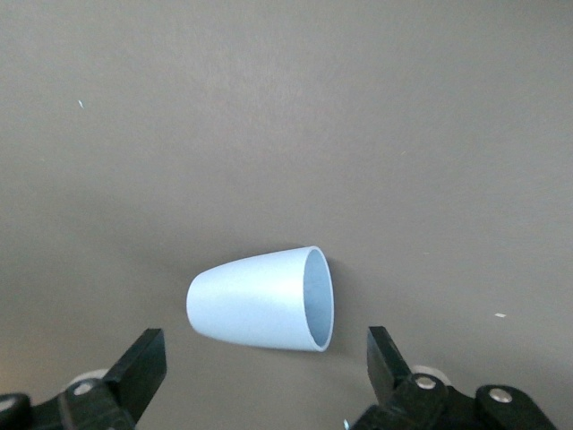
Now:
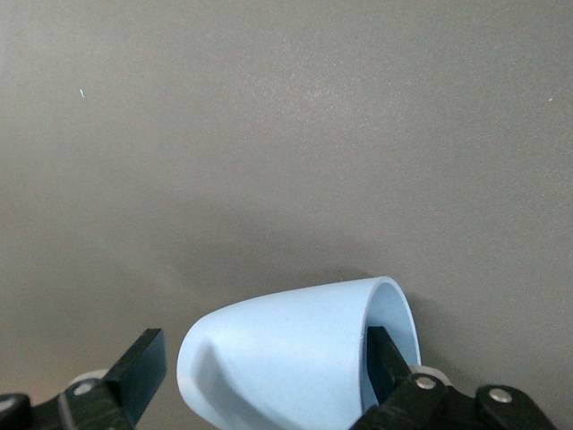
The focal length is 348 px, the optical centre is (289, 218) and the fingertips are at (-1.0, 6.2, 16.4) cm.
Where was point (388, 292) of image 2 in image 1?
[315, 256]
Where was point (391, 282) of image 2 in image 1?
[318, 249]
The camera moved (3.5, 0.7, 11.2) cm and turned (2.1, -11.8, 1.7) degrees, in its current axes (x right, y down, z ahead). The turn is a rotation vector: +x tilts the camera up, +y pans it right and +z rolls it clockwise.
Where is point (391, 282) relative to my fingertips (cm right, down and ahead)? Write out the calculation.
Same point in image 1: (318, 249)
Lens distortion: small, but there's too little parallax to triangulate reliably
Estimated depth ≈ 15.5 cm
Right of the camera = (x - centre x) × depth / focal length = (391 - 289) × 15.5 / 348 = 4.5 cm
Down from the camera = (y - centre y) × depth / focal length = (282 - 218) × 15.5 / 348 = 2.9 cm
From the fingertips = (right, down, depth) - fingertips = (4.5, 2.9, 15.5) - (-1.0, 6.2, 16.4) = (5.5, -3.3, -0.9) cm
Between the fingers? no
